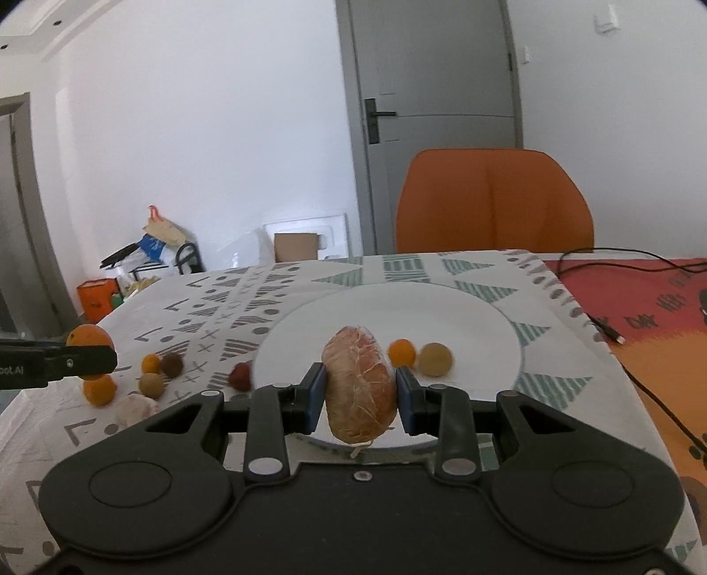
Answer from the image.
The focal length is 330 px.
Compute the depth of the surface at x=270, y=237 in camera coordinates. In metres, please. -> Close to 1.766 m.
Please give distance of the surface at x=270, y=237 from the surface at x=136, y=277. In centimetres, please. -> About 105.4 cm, straight-line.
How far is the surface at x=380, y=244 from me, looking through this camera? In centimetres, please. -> About 175.9 cm.
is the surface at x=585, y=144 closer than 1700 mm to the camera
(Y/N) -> Y.
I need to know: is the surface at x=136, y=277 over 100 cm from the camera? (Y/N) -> Y.
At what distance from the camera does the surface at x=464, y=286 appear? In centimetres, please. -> That's 39.7 cm.
